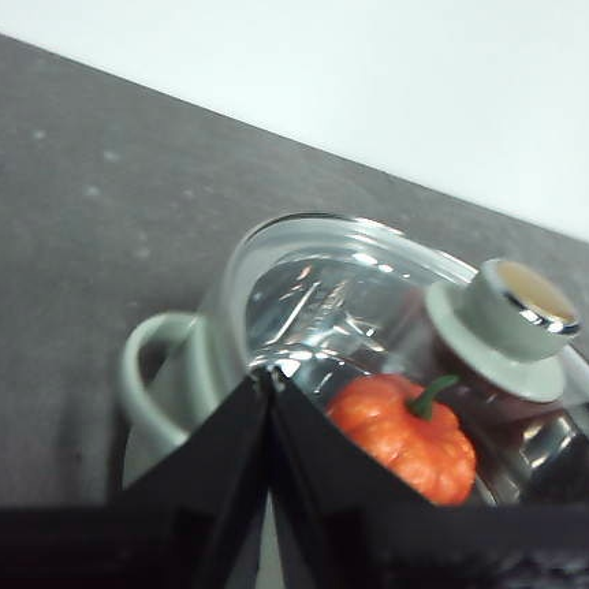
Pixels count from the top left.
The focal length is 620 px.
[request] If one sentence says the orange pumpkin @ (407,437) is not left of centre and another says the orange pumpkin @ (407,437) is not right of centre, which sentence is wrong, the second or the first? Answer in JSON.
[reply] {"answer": "the second"}
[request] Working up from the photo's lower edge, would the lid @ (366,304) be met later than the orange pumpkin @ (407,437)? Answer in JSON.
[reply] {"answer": "yes"}
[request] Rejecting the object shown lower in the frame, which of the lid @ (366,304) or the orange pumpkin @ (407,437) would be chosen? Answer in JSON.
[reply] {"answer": "the lid"}
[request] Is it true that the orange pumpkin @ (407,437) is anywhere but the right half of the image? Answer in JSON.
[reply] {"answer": "no"}
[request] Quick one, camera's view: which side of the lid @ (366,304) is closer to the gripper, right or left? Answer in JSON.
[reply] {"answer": "left"}
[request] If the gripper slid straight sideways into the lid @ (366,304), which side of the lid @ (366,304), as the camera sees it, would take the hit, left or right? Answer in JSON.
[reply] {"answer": "left"}
